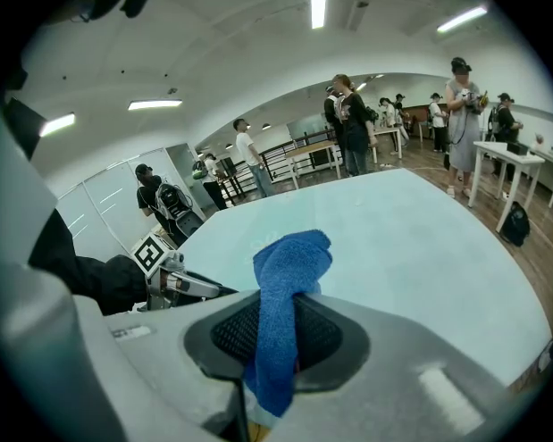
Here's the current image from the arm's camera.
Please identify which of the spot at (x=269, y=192) and the spot at (x=241, y=147) is nearest the camera. Format: JSON
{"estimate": "spot at (x=241, y=147)"}
Depth order question: does the spot at (x=402, y=259) come after the spot at (x=210, y=221) going away from the camera? Format: JSON
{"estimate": false}
Is the spot at (x=169, y=146) less than 20 ft away from where the picture was taken? Format: JSON
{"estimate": true}
Length of the straight line joining the spot at (x=163, y=162) and the spot at (x=241, y=147)? (Unit: feet) Format: JSON
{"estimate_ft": 7.3}
In this picture, how far from the camera is the spot at (x=163, y=162)? (Unit: feet) Format: JSON
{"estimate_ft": 8.7}
Kindly provide the distance between the spot at (x=269, y=192) and the spot at (x=283, y=187). (Unit: feet) Format: JSON
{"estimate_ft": 2.5}
Judge whether the spot at (x=283, y=187) lies more than 18 ft away from the camera. Format: JSON
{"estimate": false}
